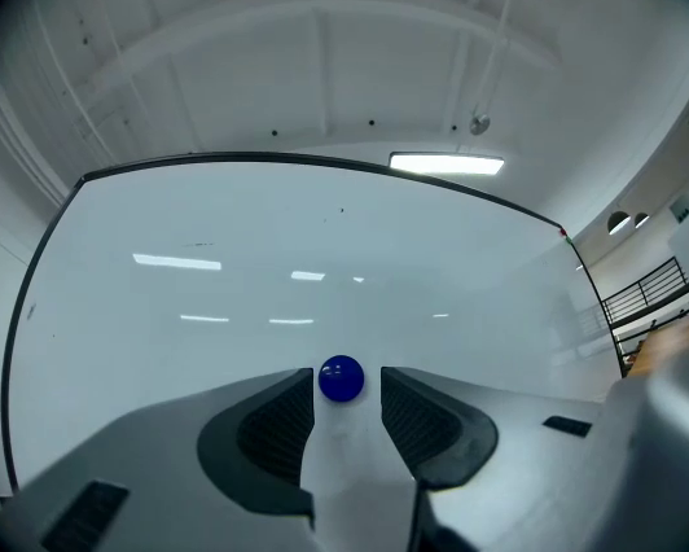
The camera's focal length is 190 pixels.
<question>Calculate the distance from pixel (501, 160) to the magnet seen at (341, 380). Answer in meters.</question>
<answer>Approx. 2.327 meters</answer>
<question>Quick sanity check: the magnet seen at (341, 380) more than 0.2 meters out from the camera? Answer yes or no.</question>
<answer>No</answer>
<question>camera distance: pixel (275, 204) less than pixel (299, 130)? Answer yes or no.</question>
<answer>Yes</answer>
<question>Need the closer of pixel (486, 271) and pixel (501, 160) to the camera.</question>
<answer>Pixel (486, 271)</answer>
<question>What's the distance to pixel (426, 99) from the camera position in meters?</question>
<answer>Approx. 1.574 meters</answer>
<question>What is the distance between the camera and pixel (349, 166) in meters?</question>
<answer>Approx. 0.238 meters</answer>
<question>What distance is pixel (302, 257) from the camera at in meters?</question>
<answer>Approx. 0.159 meters</answer>
